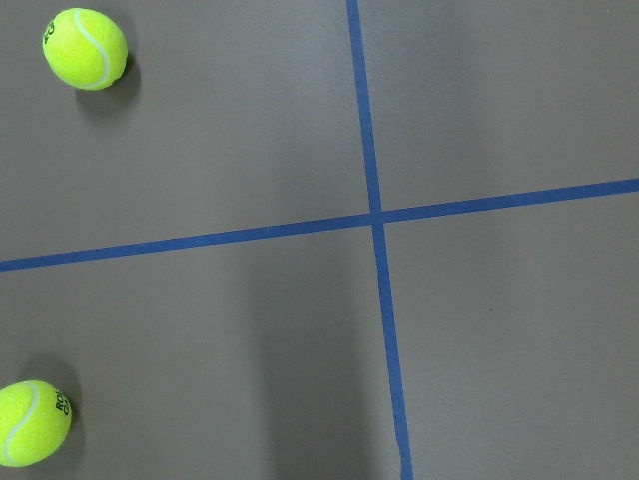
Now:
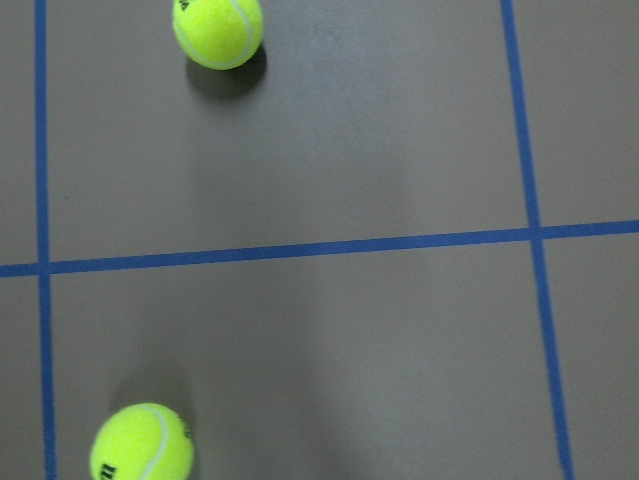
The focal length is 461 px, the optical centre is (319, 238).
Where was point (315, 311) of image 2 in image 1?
[179, 299]
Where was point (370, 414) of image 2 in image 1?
[228, 391]
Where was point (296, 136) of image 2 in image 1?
[163, 143]
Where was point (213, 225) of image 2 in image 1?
[96, 226]
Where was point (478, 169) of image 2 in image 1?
[323, 161]
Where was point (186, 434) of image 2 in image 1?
[58, 406]
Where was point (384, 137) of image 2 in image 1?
[238, 138]
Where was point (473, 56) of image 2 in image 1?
[317, 56]
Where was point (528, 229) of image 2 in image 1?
[370, 214]
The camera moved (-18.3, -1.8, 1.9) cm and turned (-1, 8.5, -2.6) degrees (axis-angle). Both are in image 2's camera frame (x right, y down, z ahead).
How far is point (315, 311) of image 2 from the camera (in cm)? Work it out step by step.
Same point in image 1: (179, 299)
Lens distortion: small
Corrected for the turn = (179, 299) rotated by (1, -8.5, 2.6) degrees = (98, 286)
Shift in x = 98 - 315 = -217 px
Pixels from centre = 98 - 319 = -221 px
Depth = (focal length * move right - pixels from centre * move ahead) / shift = (461 * (-18.3) - (-221) * 1.9) / (-217) = (-8436.3 - (-419.9)) / (-217) = -8016.4 / (-217) = 36.9 cm
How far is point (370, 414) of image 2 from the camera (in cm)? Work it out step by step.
Same point in image 1: (228, 391)
Lens distortion: small
Corrected for the turn = (228, 391) rotated by (1, -8.5, 2.6) degrees = (148, 382)
Shift in x = 148 - 370 = -222 px
Pixels from centre = 148 - 319 = -171 px
Depth = (focal length * move right - pixels from centre * move ahead) / shift = (461 * (-18.3) - (-171) * 1.9) / (-222) = (-8436.3 - (-324.9)) / (-222) = -8111.4 / (-222) = 36.5 cm
